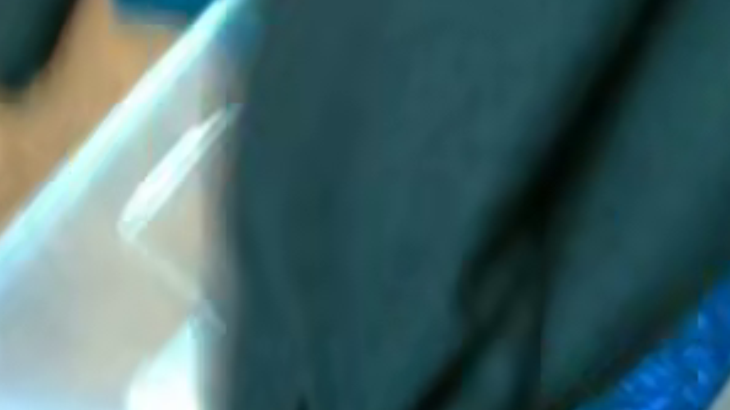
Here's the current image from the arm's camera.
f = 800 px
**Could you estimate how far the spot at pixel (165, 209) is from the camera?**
Its depth is about 0.388 metres.

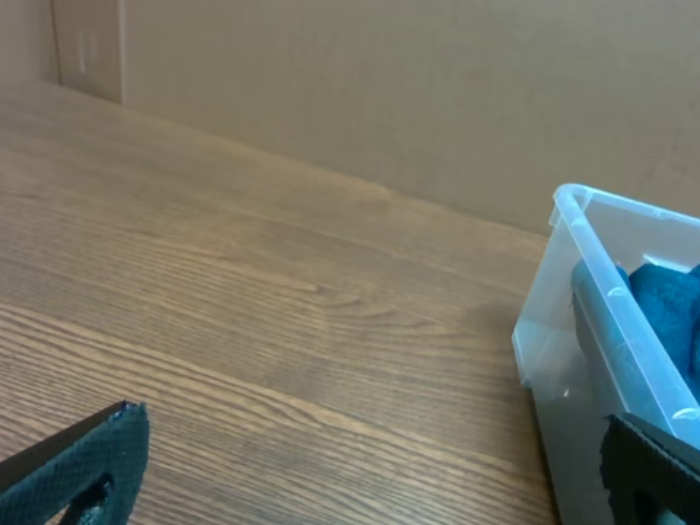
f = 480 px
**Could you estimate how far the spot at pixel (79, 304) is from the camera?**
Its depth is about 0.331 metres.

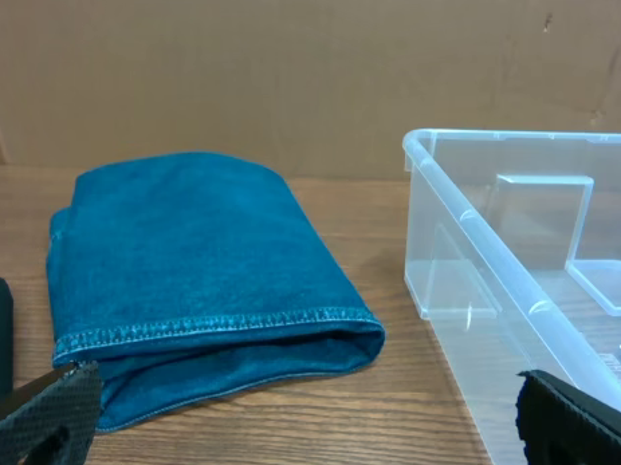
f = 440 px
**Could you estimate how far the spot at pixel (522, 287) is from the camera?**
Its depth is about 0.191 metres.

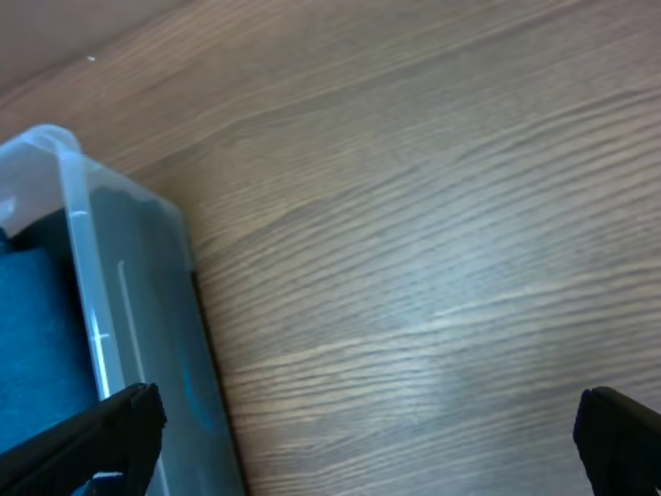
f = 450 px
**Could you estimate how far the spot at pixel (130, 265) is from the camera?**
Its depth is about 0.327 metres.

